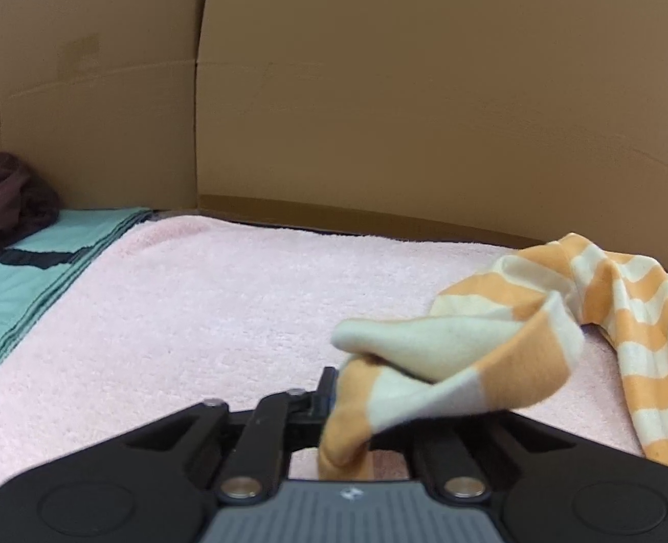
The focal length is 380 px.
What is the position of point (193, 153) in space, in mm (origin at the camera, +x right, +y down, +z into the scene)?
(-153, -128, 383)

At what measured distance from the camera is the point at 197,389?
0.181 meters

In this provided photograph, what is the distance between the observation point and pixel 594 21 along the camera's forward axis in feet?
0.831

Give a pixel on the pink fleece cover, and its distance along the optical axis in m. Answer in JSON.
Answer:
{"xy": [221, 301], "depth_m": 0.256}

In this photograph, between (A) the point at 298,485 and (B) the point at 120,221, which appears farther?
(B) the point at 120,221

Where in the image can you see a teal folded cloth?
(1,295)

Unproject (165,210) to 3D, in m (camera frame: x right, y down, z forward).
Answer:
(-0.205, -0.074, 0.432)

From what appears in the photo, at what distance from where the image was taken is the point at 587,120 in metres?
0.307

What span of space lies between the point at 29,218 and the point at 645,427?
0.614 m

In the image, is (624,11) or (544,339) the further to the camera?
(624,11)

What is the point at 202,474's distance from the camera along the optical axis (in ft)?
0.229

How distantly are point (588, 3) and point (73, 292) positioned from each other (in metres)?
0.533

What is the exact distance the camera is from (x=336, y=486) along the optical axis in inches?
2.35

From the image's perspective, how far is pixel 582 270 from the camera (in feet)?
0.809

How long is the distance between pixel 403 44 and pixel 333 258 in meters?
0.206

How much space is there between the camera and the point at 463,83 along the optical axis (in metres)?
0.311

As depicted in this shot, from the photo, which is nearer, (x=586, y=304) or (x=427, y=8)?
(x=586, y=304)

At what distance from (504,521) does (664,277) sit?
28.5 cm

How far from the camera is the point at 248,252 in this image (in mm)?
321
